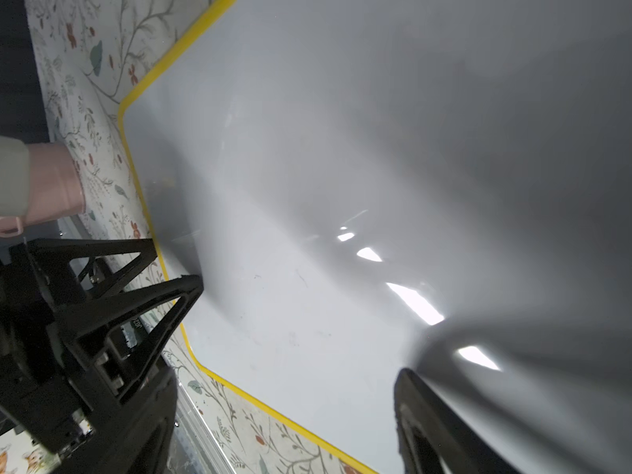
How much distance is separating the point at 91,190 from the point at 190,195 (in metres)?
0.230

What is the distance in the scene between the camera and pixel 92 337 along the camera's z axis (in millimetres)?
121

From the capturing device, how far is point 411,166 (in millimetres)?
84

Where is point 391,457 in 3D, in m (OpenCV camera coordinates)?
(0.034, 0.095, 0.129)

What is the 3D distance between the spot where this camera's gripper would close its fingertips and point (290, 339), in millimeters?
51

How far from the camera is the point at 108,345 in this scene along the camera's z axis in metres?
0.123

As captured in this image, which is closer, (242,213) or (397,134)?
(397,134)

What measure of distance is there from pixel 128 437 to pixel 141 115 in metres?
0.178

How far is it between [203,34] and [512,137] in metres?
0.127

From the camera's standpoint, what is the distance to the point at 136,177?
20.5 centimetres

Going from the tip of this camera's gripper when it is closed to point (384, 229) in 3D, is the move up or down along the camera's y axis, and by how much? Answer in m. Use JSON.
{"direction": "up", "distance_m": 0.052}

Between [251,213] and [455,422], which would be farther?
[251,213]

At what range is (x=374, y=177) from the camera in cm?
9.2

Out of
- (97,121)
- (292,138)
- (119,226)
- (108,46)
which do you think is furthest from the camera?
(119,226)

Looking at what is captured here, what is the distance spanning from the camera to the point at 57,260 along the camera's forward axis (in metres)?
0.157

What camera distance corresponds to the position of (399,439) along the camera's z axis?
9.7cm

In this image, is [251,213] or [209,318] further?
[209,318]

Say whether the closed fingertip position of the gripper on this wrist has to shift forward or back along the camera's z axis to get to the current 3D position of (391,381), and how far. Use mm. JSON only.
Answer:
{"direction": "forward", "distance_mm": 19}

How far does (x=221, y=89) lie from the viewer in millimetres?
119

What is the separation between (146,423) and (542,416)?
117 millimetres

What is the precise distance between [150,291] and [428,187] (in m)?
0.148

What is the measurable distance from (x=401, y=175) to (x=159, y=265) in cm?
22.7

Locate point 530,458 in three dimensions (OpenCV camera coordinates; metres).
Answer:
(0.066, 0.064, 0.092)

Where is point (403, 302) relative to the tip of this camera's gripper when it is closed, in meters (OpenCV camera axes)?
(0.041, -0.027, 0.005)

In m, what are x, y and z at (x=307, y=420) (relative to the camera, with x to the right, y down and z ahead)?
(-0.006, 0.102, 0.161)

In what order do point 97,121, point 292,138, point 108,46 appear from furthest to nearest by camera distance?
point 97,121
point 108,46
point 292,138

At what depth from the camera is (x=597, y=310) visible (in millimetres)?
72
